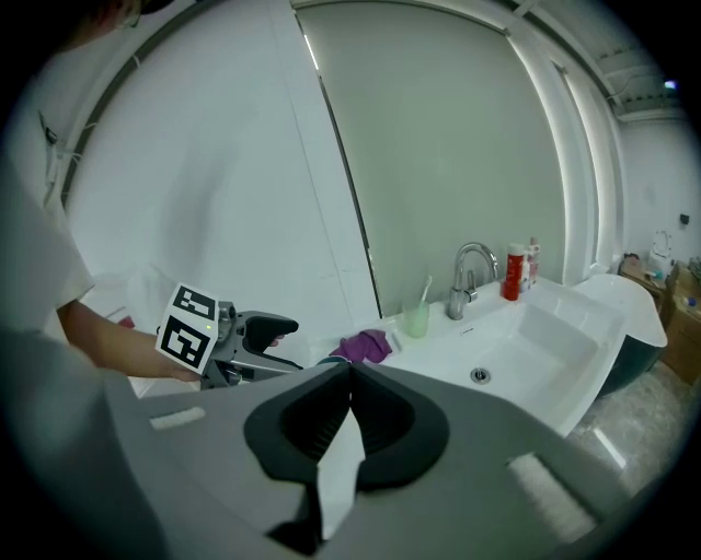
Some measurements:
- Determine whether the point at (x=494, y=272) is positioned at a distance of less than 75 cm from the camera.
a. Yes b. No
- a. Yes
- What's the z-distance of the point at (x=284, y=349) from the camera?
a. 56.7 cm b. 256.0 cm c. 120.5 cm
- a. 56.7 cm
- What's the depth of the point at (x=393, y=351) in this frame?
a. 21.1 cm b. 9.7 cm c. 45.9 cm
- c. 45.9 cm
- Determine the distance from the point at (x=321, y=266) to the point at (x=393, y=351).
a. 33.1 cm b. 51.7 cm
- a. 33.1 cm
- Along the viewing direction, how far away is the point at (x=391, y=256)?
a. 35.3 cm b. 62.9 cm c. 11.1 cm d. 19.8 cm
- b. 62.9 cm
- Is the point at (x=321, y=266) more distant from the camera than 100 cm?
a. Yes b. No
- b. No
